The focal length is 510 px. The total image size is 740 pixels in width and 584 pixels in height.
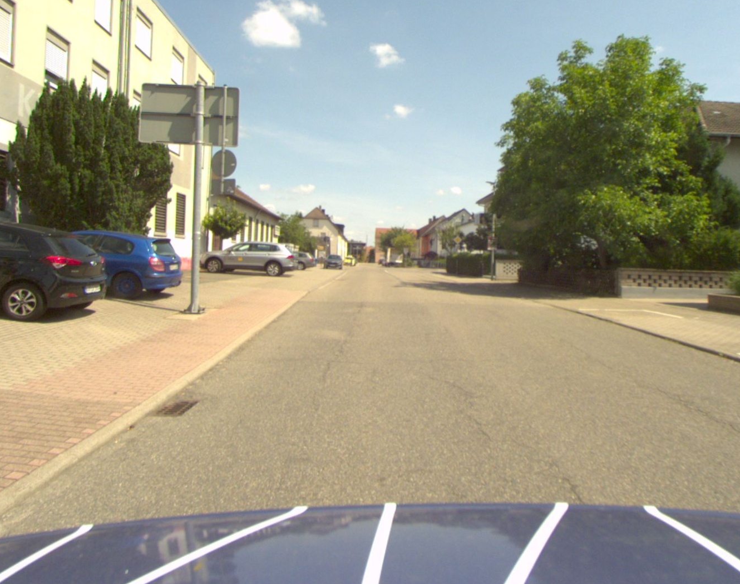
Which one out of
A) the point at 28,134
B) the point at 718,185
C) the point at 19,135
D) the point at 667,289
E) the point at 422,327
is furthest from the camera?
the point at 718,185

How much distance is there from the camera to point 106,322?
378 inches

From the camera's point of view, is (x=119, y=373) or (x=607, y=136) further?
(x=607, y=136)

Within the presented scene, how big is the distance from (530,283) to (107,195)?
66.2 feet

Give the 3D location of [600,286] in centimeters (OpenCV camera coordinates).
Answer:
(852, -22, 1833)

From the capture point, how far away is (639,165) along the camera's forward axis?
17252 millimetres

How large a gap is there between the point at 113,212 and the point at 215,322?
505 cm

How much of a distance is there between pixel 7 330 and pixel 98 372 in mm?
2684

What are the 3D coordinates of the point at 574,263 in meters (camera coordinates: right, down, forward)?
(8.66, -1.25, 20.90)

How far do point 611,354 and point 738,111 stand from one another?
22007 millimetres

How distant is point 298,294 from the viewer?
16.1 m

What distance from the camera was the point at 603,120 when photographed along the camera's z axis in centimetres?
1643

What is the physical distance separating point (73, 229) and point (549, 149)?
17.3 metres

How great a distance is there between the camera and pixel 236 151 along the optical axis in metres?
10.5

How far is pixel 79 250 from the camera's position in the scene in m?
9.04

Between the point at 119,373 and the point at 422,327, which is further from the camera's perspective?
the point at 422,327

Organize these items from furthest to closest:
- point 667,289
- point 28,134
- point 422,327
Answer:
point 667,289, point 28,134, point 422,327

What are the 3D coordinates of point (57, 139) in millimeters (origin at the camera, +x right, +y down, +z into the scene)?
(-7570, -3738, 12404)

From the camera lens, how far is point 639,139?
18692mm

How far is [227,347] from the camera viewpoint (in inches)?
325

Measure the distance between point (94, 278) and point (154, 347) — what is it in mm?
2117

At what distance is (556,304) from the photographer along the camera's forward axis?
1624 cm

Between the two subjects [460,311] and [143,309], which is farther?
[460,311]
